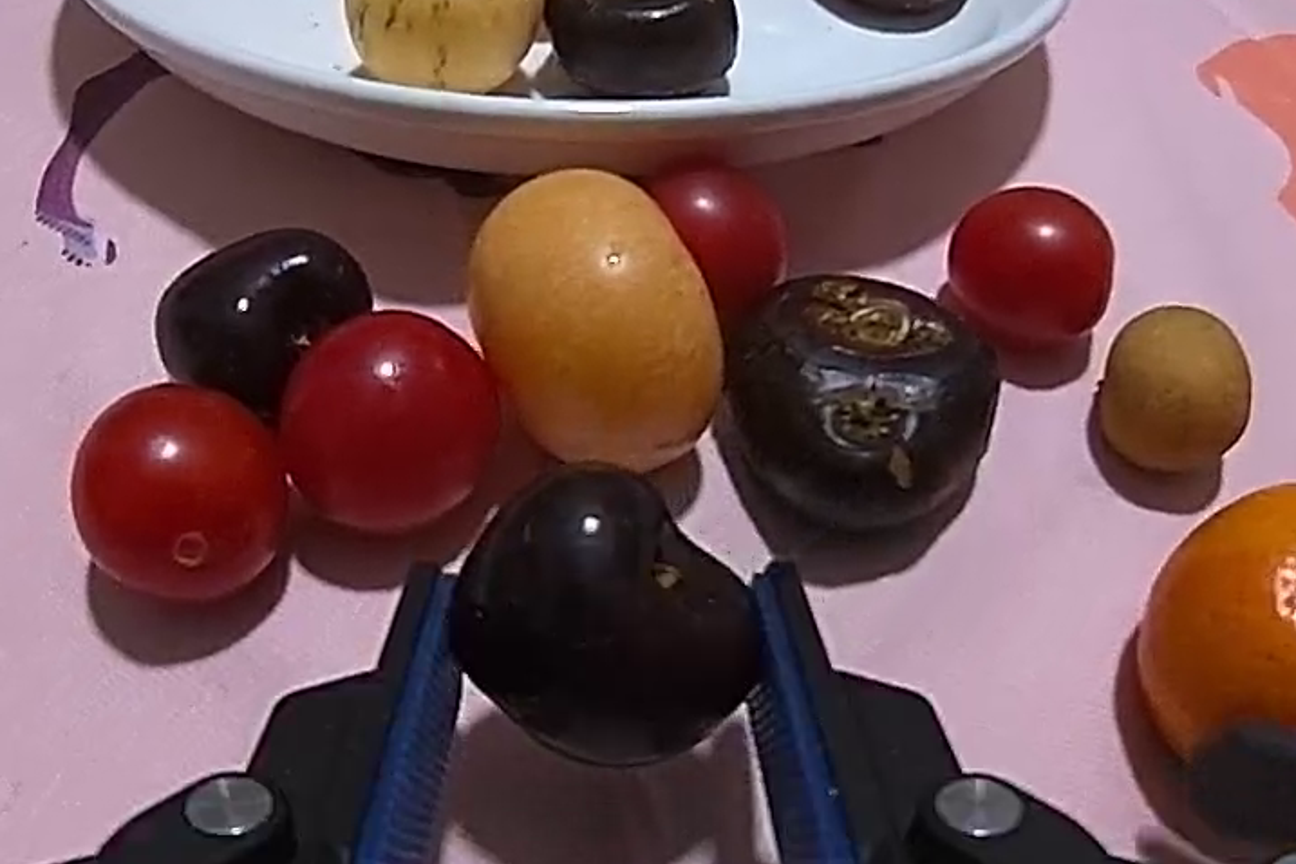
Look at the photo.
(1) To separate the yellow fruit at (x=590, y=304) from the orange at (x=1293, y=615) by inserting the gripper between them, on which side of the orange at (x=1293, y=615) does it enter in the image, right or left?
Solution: Left
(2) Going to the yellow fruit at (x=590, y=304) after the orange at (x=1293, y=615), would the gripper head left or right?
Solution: Left
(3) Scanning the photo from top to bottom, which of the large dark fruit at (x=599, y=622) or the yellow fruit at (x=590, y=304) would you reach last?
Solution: The large dark fruit
